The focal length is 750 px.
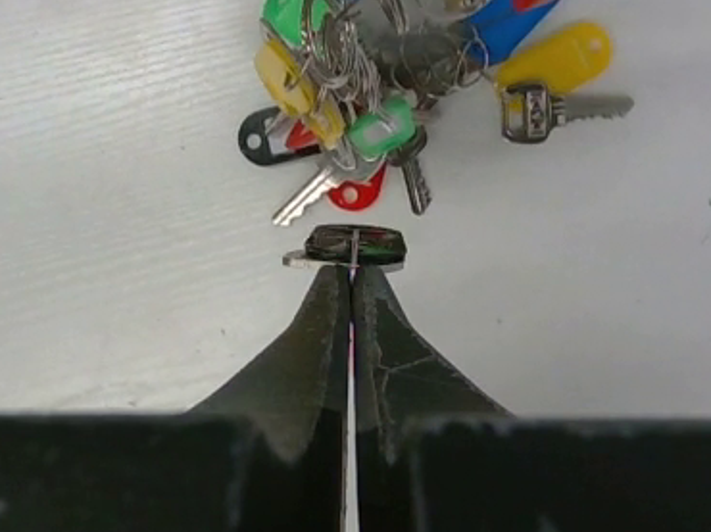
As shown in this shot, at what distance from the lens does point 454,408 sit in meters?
0.08

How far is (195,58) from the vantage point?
0.942 ft

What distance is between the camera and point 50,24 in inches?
11.29

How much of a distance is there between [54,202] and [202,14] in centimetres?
9.4

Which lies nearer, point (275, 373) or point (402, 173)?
point (275, 373)

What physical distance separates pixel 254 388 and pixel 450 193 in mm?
212

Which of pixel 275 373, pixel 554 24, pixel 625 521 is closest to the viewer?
pixel 625 521

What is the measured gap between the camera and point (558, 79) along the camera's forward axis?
0.928 ft

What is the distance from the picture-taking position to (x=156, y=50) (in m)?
0.29

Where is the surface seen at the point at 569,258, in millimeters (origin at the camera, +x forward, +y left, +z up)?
(292, -83, 3)

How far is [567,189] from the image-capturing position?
289mm

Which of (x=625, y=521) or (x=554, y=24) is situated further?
(x=554, y=24)

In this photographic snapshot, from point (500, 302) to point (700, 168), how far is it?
0.309ft

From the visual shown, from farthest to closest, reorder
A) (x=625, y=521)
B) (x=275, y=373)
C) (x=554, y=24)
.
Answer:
(x=554, y=24) > (x=275, y=373) > (x=625, y=521)

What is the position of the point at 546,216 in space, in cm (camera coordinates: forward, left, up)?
(29.0, -7.4, 2.0)

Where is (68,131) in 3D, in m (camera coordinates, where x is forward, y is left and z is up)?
(0.290, 0.112, 0.053)

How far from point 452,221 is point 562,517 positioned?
26.1cm

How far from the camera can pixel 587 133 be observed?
11.31 inches

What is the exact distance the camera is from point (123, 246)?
294mm

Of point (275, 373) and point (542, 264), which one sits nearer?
point (275, 373)

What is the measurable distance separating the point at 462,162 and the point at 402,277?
0.05 metres

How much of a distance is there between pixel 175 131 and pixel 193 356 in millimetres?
88

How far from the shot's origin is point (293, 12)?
27.4 cm
